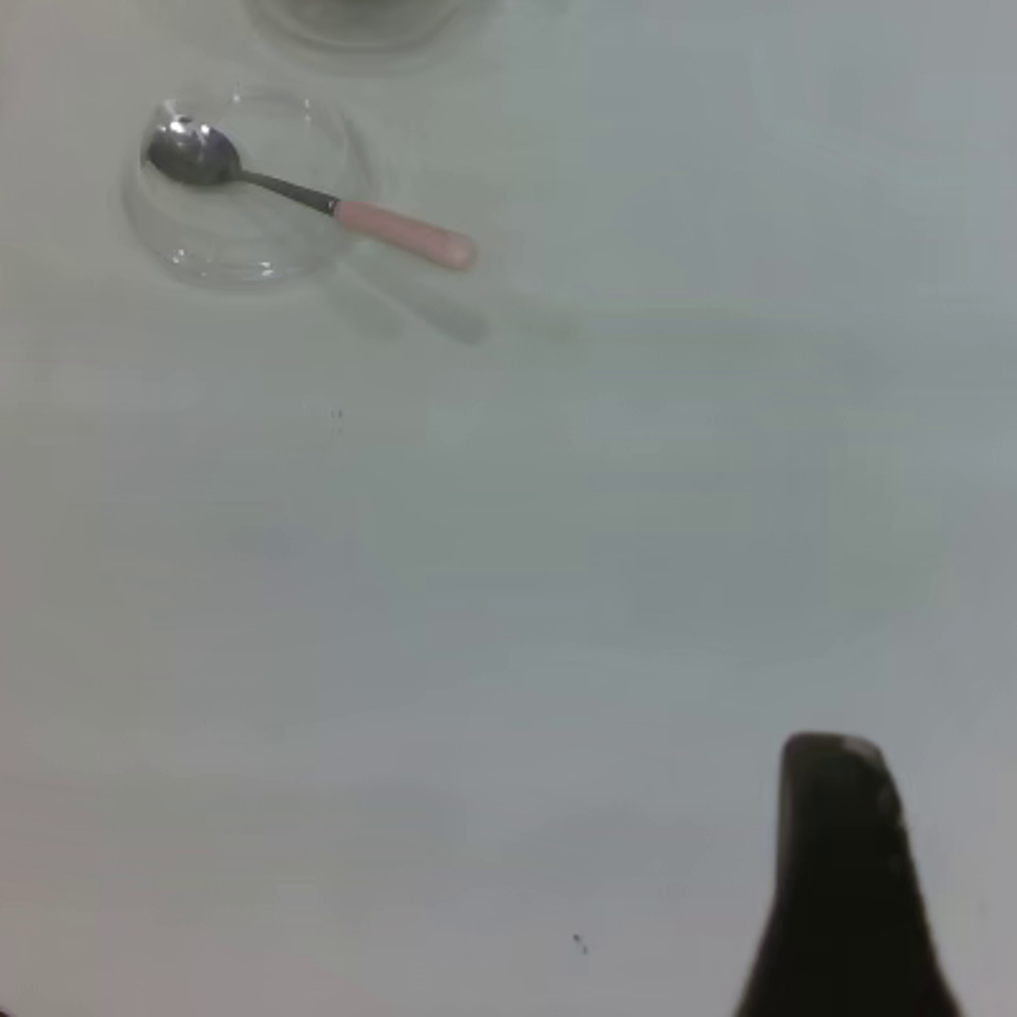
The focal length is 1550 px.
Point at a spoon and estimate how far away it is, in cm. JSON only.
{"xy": [189, 149], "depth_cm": 56.2}
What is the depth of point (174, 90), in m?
0.576
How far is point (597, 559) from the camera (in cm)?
49.3
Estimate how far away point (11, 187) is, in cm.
55.3
